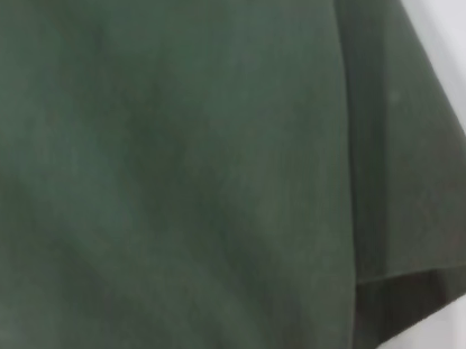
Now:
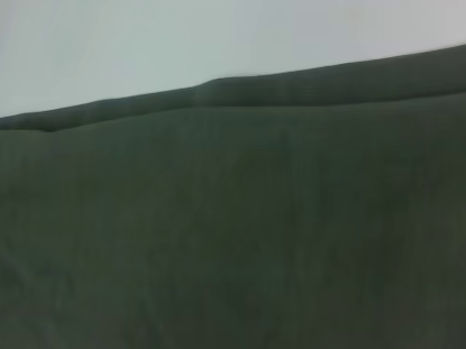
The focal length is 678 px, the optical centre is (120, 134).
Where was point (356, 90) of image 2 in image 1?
out of view
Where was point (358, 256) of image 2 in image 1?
[51, 48]
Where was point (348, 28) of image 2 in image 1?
out of view
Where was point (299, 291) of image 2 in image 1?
out of view
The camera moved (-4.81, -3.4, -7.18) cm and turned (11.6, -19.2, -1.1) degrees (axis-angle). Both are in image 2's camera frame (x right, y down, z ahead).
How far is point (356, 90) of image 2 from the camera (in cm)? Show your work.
In image 1: out of view, so can't triangulate
Depth by eye ≈ 30.6 cm
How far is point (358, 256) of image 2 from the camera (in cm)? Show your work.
In image 1: (51, 48)
Lens distortion: small
Corrected for the turn = (51, 48) rotated by (-11.6, 19.2, 1.1) degrees = (282, 188)
Disparity in x = 282 - 358 = -76 px
Pixels from centre = 282 - 120 = 162 px
Depth = (focal length * move right - pixels from centre * move ahead) / disparity = (678 * (-4.81) - 162 * (-7.18)) / (-76) = (-3261.18 - (-1163.16)) / (-76) = -2098.02 / (-76) = 27.6 cm
